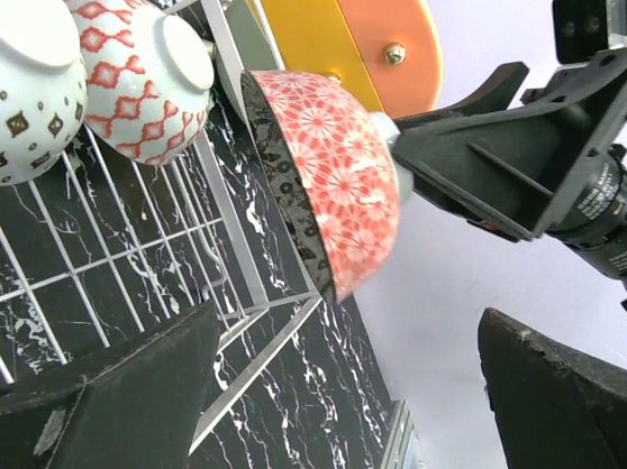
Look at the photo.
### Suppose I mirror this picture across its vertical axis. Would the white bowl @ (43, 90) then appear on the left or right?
right

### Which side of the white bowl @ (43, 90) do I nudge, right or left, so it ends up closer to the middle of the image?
left

